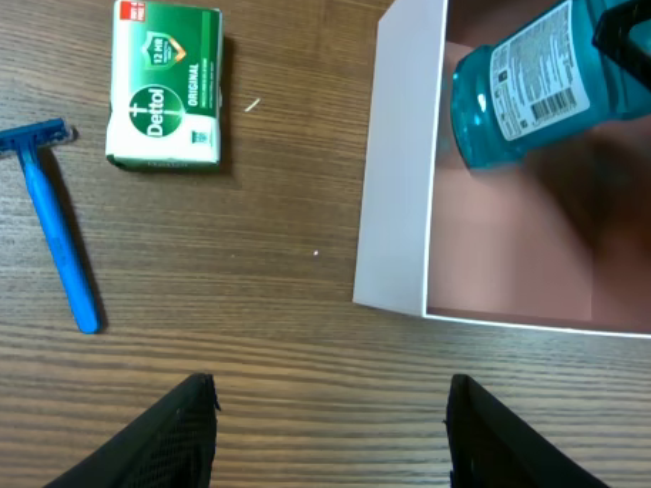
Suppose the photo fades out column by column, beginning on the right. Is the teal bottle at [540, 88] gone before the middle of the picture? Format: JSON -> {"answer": "yes"}
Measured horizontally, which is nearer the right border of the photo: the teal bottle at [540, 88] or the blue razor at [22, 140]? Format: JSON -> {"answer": "the teal bottle"}
